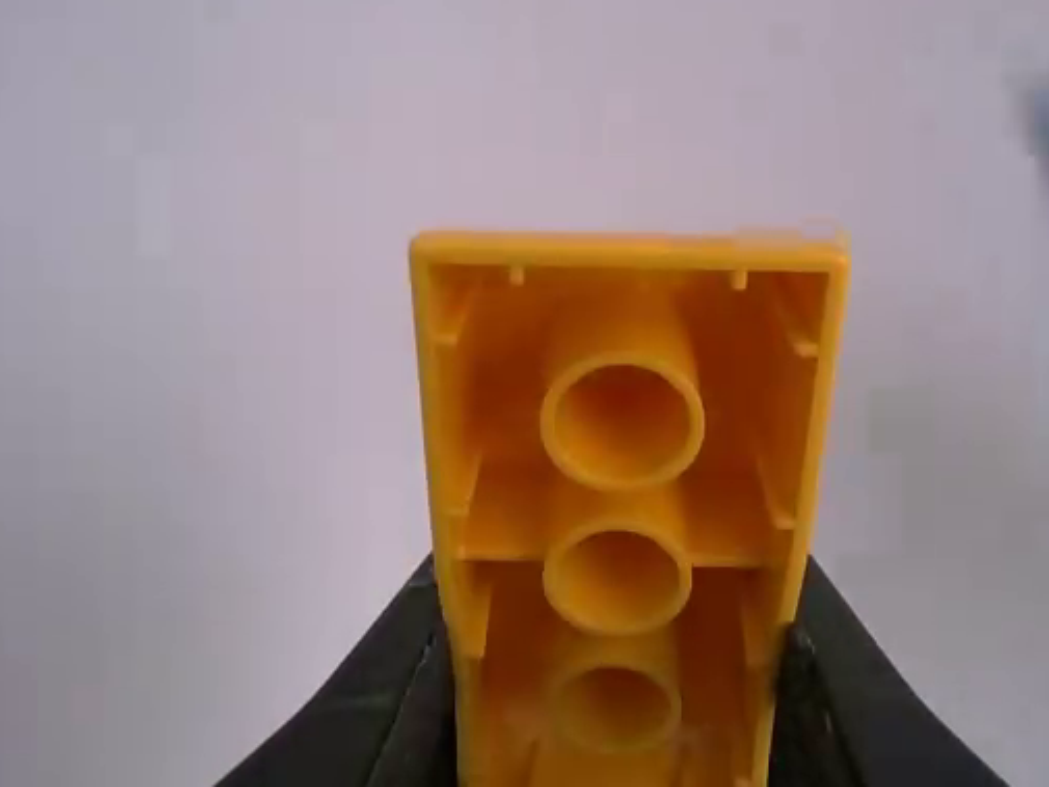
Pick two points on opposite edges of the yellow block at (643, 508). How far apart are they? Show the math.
Actual size ~ 3.4 cm
Edge pixels: (431, 508), (813, 508)
Size in pixels = 813 - 431 = 382 px
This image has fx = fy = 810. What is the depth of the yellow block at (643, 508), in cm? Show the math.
Distance from the camera = focal length * actual size / size in pixels = 810 * 3.4 / 382 = 7.2 cm
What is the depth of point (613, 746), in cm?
8.3
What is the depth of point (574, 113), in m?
0.333
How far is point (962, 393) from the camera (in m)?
0.389
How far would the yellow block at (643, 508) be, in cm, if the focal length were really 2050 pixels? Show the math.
Distance from the camera = focal length * actual size / size in pixels = 2050 * 3.4 / 382 = 18.2 cm
